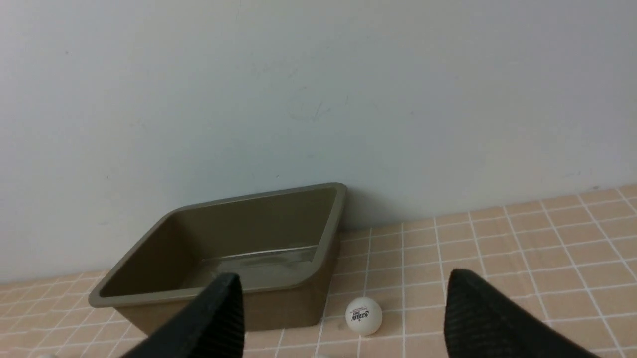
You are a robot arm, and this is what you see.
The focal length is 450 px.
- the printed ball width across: 4 cm.
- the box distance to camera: 69 cm.
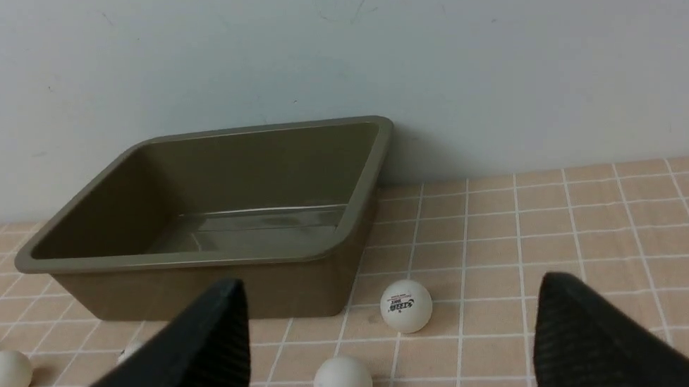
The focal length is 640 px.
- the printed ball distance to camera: 48 cm.
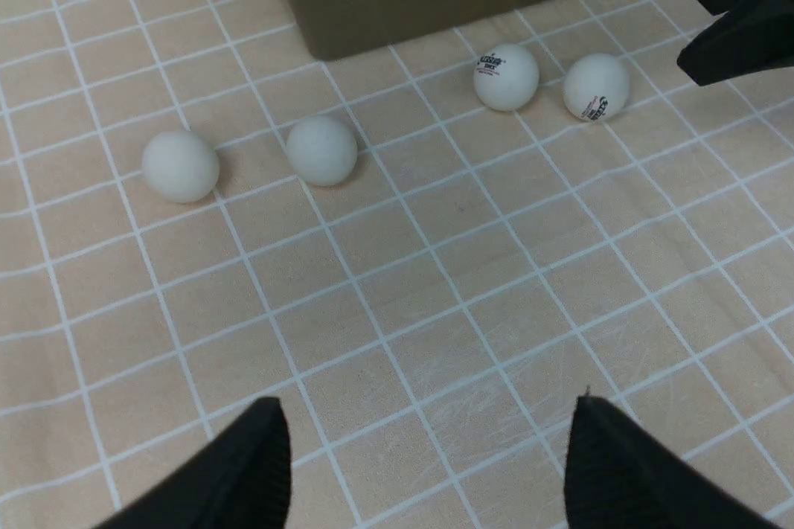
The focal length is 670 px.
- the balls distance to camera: 36 cm.
